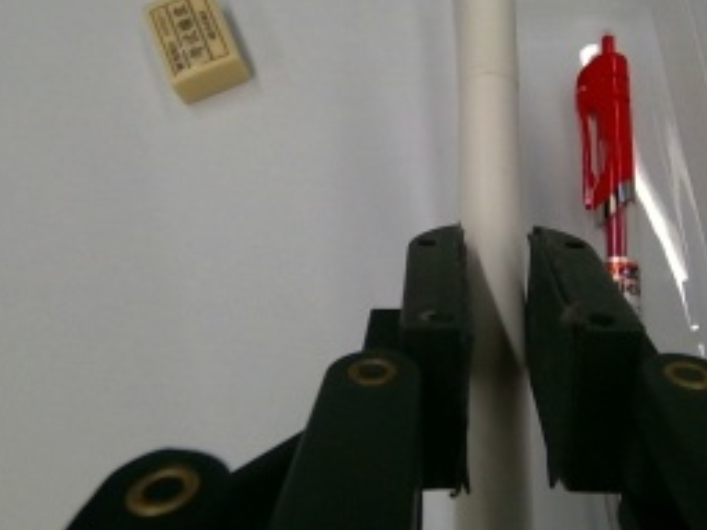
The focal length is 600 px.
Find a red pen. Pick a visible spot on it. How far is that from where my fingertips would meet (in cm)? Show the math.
Where the fingertips would meet: pixel (483, 266), depth ≈ 11.2 cm
Red pen: pixel (606, 131), depth ≈ 17.7 cm
Ahead = object depth − fingertip depth = 17.7 − 11.2 = 6.5 cm
Right of the fingertips ≈ 4.2 cm
Down from the fingertips ≈ -3.6 cm
Distance = √(ahead² + right² + down²) = √(6.5² + 4.2² + (-3.6)²) = 8.5 cm
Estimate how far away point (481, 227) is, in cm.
9.9
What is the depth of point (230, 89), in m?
0.195
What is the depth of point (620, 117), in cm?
17.7
